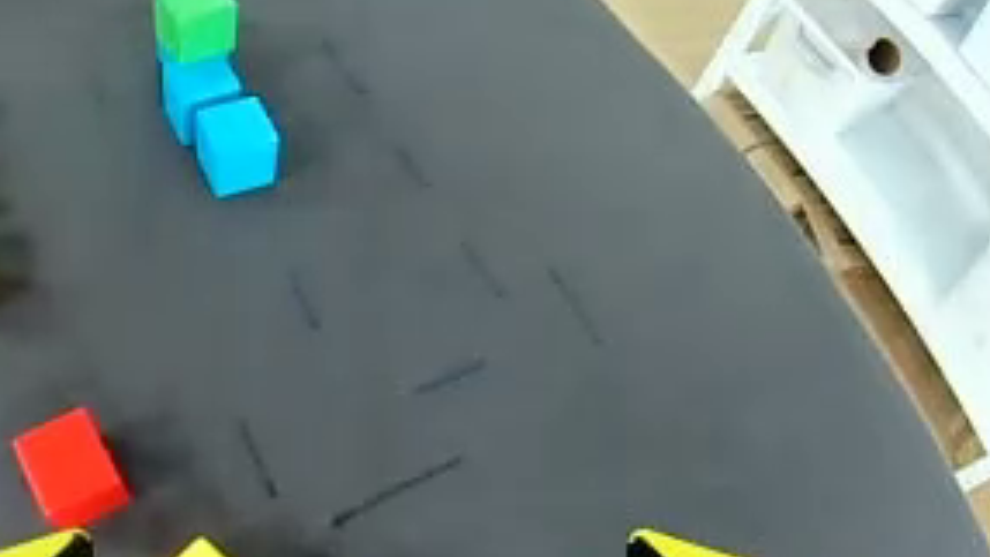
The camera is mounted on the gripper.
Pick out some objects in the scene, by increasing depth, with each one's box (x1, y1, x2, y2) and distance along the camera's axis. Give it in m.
- red cube: [14, 408, 128, 529]; 0.224 m
- blue cube: [194, 93, 280, 197]; 0.312 m
- blue cube: [159, 59, 242, 145]; 0.324 m

